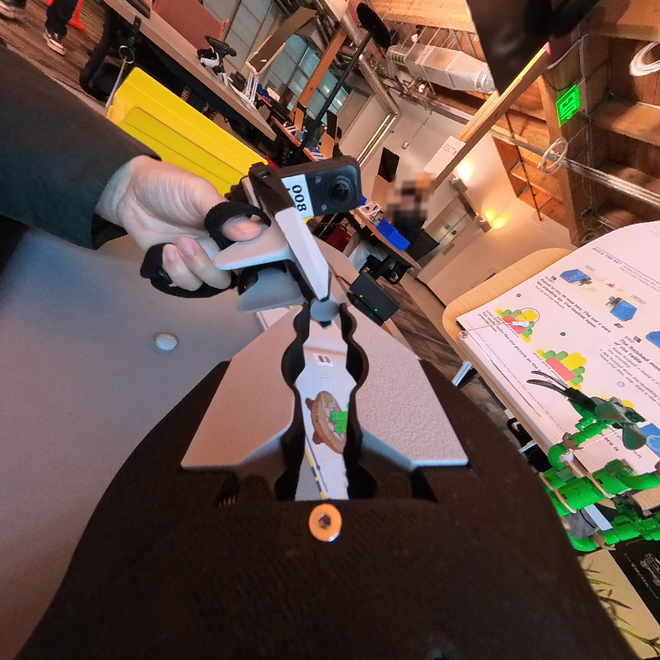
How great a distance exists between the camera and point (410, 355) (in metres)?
0.097

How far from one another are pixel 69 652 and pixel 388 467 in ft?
0.192

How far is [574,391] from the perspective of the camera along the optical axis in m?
0.220

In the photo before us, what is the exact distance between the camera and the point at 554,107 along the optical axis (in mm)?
3251

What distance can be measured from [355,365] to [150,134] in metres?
0.413

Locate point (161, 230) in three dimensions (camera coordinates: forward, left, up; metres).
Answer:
(0.213, 0.130, 0.077)

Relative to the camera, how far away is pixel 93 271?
0.247 metres

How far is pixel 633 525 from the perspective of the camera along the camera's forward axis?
7.94 inches

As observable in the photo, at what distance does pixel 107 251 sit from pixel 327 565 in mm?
339

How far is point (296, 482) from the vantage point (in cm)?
23.2

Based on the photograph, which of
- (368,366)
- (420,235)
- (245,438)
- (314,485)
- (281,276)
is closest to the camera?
(245,438)

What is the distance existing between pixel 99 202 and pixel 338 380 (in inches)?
11.43

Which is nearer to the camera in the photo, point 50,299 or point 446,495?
point 446,495

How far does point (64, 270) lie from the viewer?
0.229m

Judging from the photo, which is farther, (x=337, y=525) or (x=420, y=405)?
(x=420, y=405)

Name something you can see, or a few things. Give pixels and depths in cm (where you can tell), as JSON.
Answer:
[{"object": "white label", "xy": [298, 198]}, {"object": "dark sleeve", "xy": [53, 171], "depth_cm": 18.9}]

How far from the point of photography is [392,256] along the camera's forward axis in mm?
2569

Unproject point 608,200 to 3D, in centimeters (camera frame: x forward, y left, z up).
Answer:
(497.7, -500.7, 232.0)
